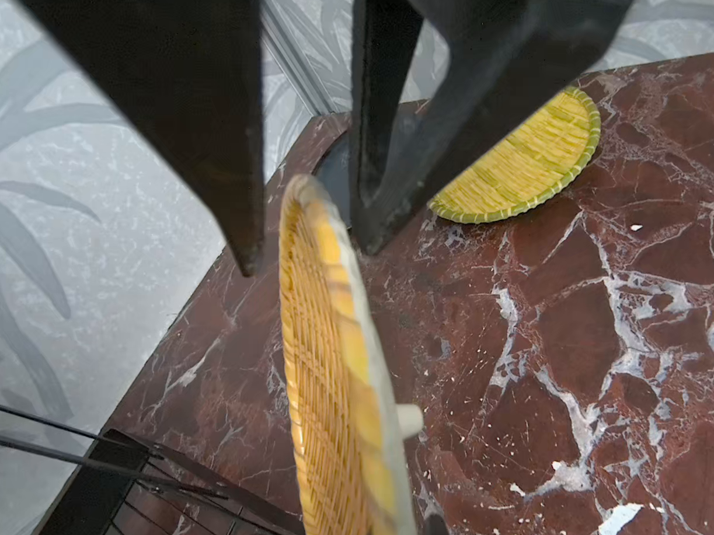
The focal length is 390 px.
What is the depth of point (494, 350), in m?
0.312
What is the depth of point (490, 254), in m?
0.362
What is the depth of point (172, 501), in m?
0.377
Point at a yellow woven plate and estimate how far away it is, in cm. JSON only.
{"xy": [531, 165], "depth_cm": 38.2}
